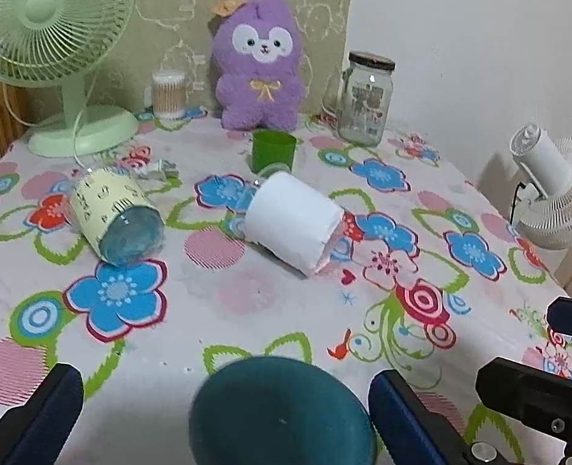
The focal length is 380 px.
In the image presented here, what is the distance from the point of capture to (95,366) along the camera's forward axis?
0.216 meters

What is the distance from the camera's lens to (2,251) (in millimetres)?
284

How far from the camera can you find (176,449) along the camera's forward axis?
0.603 feet

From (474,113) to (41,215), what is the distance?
0.854 meters

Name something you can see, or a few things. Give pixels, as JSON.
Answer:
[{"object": "teal cup", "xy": [282, 443]}]

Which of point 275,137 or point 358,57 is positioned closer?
point 275,137

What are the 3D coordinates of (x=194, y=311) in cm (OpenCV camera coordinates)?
(-6.8, 5.9, 27.1)

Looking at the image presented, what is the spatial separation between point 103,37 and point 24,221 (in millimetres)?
233

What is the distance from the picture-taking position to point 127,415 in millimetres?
194

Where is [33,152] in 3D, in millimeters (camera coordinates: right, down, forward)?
(-355, -124, 445)

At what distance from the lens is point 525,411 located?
9.4 centimetres

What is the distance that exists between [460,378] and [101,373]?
0.261m

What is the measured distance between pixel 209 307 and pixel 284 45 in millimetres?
429

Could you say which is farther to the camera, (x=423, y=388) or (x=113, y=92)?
(x=113, y=92)

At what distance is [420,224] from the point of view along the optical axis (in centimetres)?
42.0

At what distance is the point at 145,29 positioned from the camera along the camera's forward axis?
0.522 m

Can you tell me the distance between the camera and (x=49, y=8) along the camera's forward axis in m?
0.293

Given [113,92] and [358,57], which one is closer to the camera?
[358,57]
